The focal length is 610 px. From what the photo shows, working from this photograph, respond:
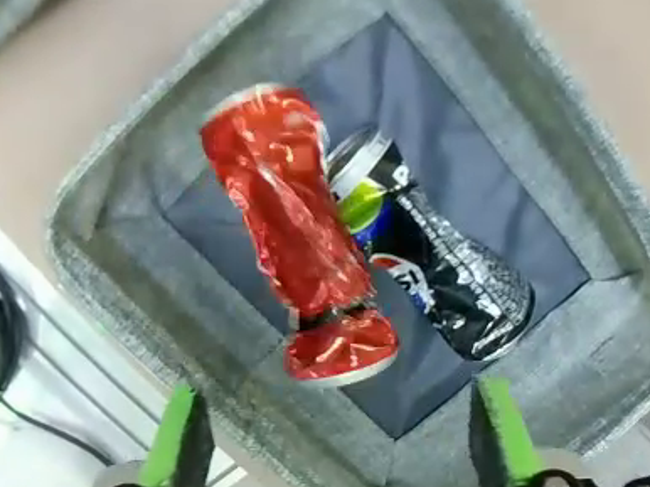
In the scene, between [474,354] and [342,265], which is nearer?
[342,265]

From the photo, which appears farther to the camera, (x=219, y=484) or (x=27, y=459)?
(x=219, y=484)

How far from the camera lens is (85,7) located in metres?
0.290

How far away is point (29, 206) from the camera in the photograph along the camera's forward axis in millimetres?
316

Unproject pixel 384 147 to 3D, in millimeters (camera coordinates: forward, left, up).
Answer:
(272, -27, 43)

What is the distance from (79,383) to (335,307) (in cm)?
35.3

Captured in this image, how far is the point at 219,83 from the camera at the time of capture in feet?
0.969

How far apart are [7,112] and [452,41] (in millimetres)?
243

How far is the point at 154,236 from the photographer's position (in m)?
0.314

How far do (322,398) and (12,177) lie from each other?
0.220 metres

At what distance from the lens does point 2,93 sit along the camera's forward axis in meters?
0.298

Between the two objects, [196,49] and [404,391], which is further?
[404,391]

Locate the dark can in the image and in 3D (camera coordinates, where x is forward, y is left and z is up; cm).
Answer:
(445,273), at (29.2, -5.8, -1.5)

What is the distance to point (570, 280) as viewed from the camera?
347 mm

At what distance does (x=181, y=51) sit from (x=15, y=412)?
367 mm

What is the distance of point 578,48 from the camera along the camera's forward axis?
32.1cm

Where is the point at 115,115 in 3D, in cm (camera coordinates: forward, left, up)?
(30.8, 11.2, 6.8)

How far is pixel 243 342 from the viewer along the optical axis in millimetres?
334
